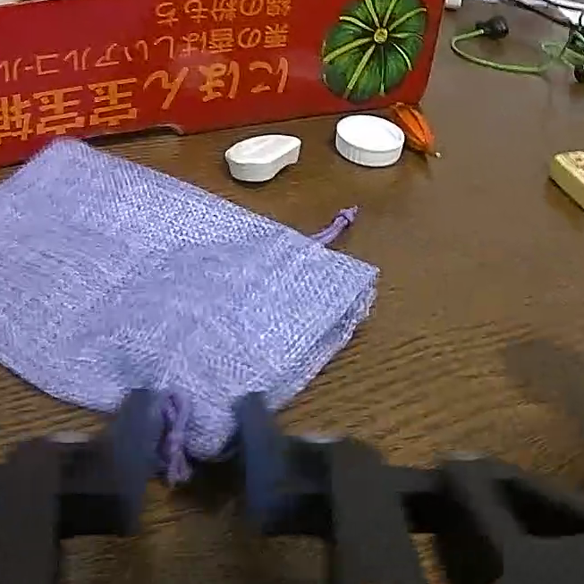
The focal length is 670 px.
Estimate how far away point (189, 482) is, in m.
0.156
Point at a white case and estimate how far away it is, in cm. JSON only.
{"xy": [262, 159], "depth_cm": 25.2}
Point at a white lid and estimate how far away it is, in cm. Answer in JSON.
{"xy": [369, 139], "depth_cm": 27.6}
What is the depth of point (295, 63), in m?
0.283
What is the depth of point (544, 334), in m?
0.200
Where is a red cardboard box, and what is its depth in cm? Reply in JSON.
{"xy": [58, 104], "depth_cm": 25.6}
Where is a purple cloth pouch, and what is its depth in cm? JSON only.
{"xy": [133, 285], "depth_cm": 20.5}
